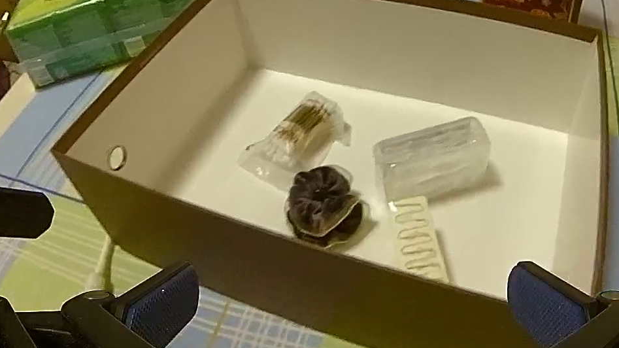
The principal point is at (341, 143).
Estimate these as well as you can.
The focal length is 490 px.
The camera defines the axes x right, y down, z forward. What's the position of the white ribbed strip relative to it in centimetres? -> 4.6, 6.0, 31.0
Taking the camera as the origin, where is the dark scrunchie? Express it as x, y, z in centimetres along x right, y down, z forward. -> -1.7, 4.2, 33.9
